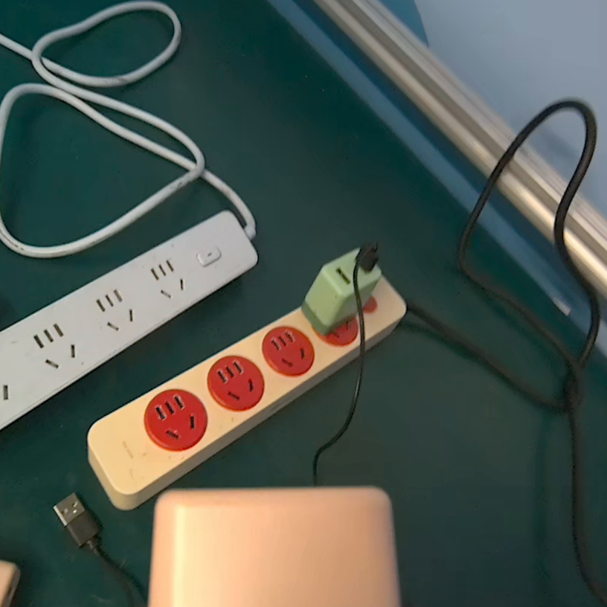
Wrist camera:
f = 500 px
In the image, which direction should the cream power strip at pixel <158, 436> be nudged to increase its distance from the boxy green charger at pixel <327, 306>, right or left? left
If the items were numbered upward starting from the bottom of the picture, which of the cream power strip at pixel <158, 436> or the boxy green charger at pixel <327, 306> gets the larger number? the boxy green charger
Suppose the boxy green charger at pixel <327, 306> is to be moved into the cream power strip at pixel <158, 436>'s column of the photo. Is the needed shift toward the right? no
